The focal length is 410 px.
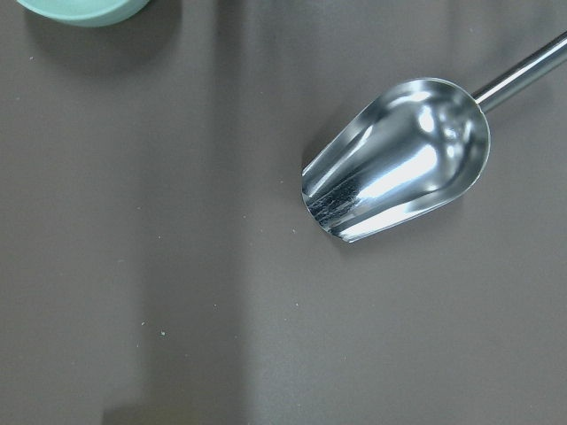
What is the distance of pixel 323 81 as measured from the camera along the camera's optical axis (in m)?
0.35

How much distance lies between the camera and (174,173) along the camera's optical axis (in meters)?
0.35

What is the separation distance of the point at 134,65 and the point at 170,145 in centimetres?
7.6

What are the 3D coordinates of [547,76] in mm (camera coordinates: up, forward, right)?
(114, 344, 221)

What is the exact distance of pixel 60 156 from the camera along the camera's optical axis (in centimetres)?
35.3

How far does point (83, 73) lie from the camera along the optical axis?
0.35m

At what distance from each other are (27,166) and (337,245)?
0.28 meters

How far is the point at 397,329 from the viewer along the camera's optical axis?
1.151 ft

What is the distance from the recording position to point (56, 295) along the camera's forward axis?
0.35 meters

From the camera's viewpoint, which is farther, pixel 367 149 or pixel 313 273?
pixel 313 273

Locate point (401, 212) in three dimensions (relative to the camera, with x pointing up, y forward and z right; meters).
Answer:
(-0.001, 0.329, 0.094)

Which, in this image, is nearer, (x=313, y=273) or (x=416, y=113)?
(x=416, y=113)

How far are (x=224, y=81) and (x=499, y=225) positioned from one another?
10.38 inches

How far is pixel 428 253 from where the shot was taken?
1.145 ft

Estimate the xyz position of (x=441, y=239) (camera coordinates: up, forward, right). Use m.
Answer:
(-0.024, 0.349, 0.134)

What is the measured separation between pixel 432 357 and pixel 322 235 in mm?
141

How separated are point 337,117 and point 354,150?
4.0cm

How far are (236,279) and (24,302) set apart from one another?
186mm

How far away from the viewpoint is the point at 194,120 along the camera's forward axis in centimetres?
35.0

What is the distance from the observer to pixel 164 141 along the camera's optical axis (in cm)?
35.1

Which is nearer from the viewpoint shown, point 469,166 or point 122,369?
point 469,166
